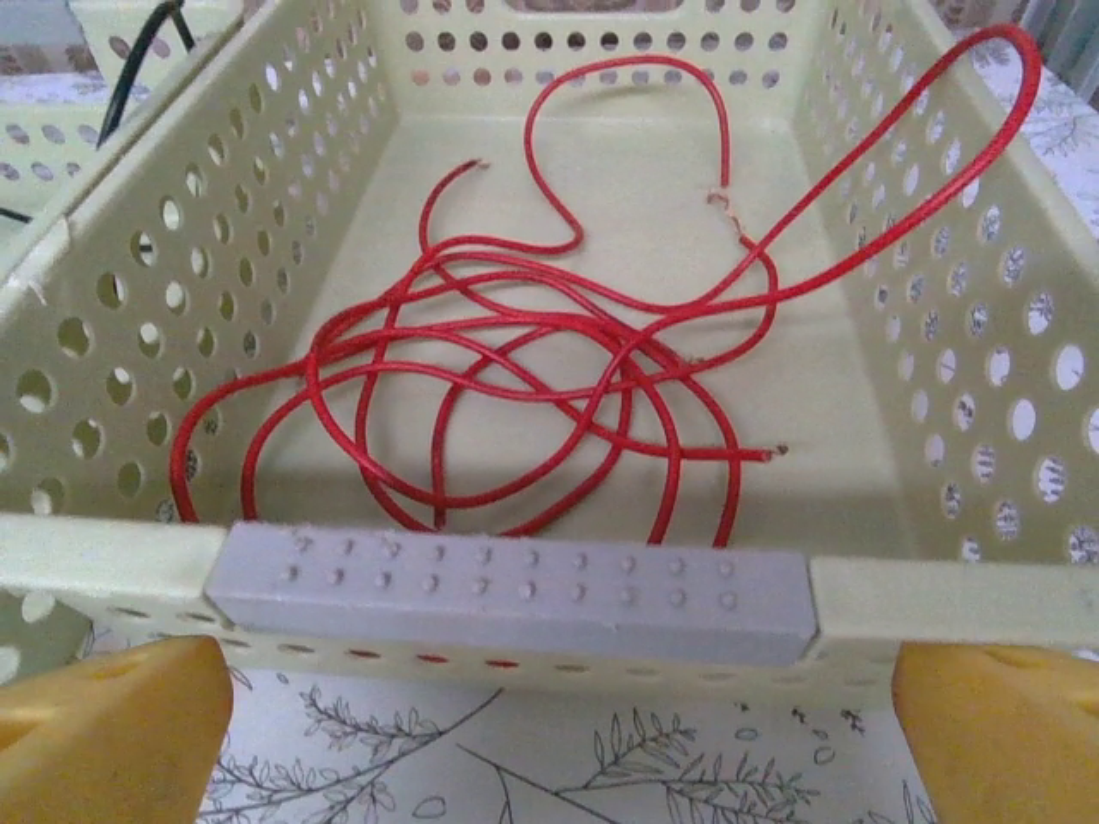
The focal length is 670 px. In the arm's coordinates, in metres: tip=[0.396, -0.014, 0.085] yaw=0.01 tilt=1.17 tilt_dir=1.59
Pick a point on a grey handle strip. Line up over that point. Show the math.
Grey handle strip: pixel (516, 587)
Going straight down, the gripper lands at: (563, 666)
Error right in the image ~ -0.005 m
Error up in the image ~ 0.004 m
Image right, in the arm's axes = (cos(yaw), sin(yaw)) = (cos(0.01), sin(0.01)) = (1.000, 0.010)
Image up, in the arm's axes = (-sin(yaw), cos(yaw)) = (-0.010, 1.000)
Move = error right * image right + error up * image up = -0.005 * (1.000, 0.010) + 0.004 * (-0.010, 1.000) = (-0.005, 0.004) m
New position = tip + move = (0.396, -0.014) + (-0.005, 0.004) = (0.391, -0.010) m
Length of the move = sqrt((-0.005)**2 + 0.004**2) = 0.006 m
Lined up to begin with (within 0.02 m)? 0.006 < 0.02, so yes
